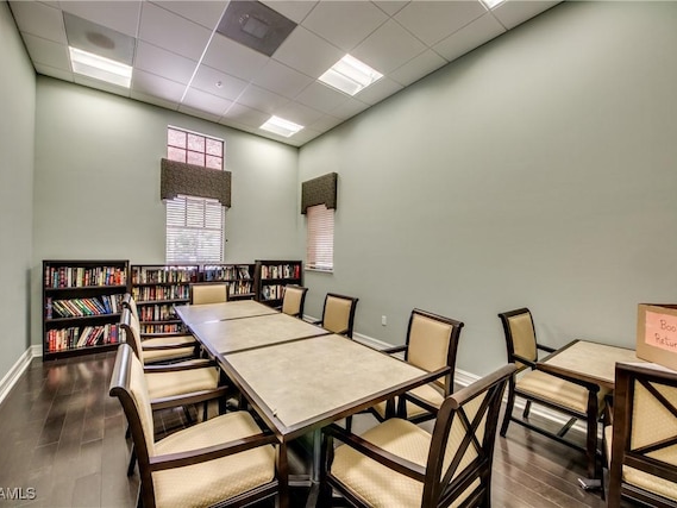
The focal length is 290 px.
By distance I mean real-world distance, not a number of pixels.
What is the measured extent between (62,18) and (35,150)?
1640mm

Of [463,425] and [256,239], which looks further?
[256,239]

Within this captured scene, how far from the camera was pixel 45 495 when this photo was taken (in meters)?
1.57

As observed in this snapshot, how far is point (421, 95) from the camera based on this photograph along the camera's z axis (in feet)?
11.7

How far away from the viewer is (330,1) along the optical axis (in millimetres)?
2507

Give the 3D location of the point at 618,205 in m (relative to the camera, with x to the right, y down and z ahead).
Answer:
(2.05, -0.36, 2.20)

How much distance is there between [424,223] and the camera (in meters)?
3.50

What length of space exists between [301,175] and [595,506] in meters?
5.36

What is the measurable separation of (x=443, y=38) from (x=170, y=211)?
4154 millimetres

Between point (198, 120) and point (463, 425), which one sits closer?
point (463, 425)

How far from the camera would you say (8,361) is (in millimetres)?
2757

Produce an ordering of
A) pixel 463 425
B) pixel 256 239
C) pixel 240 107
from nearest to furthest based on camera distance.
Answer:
pixel 463 425 < pixel 240 107 < pixel 256 239

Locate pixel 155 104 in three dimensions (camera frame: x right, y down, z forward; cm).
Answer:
(-266, -217, 423)

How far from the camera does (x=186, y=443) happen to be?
1.36 meters

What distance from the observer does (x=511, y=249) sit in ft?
9.06

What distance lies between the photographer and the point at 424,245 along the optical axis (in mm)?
3497

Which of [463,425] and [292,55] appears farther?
[292,55]

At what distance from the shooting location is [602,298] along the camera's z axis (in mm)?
2249

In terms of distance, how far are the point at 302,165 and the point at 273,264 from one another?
1.96 metres

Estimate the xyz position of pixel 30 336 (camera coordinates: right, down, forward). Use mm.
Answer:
(-3673, 977, 3452)

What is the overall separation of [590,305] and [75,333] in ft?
17.6

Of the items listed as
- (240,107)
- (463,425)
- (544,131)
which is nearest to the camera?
(463,425)

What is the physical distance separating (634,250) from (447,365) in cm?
161
